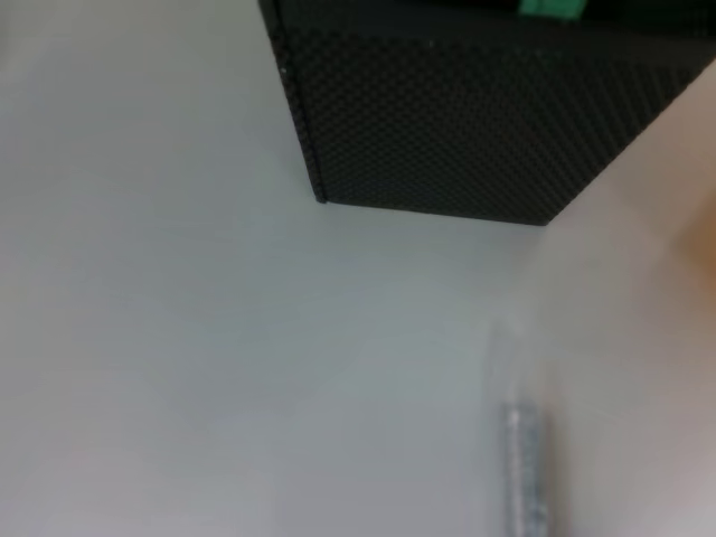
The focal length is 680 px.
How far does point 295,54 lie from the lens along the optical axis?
0.389ft

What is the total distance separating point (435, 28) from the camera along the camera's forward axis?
0.345ft

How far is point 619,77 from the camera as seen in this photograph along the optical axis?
114mm

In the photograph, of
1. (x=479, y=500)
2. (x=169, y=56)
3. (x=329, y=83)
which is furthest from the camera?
(x=169, y=56)

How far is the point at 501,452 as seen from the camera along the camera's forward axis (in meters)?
0.19

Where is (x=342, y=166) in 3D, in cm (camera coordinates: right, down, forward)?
(-0.6, -2.7, 17.3)

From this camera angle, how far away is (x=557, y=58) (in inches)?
4.34

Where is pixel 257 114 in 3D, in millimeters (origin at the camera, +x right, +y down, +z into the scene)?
(-34, -49, 213)

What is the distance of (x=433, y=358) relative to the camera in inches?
7.77

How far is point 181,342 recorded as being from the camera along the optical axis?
0.652 ft

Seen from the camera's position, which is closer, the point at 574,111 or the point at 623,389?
the point at 574,111

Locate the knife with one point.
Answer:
(525, 471)

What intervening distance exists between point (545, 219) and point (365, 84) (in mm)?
92

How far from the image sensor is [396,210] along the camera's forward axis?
207mm

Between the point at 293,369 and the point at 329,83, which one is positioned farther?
the point at 293,369

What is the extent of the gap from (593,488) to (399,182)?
0.10m

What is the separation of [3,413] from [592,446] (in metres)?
0.17

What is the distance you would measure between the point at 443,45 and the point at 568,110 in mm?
32
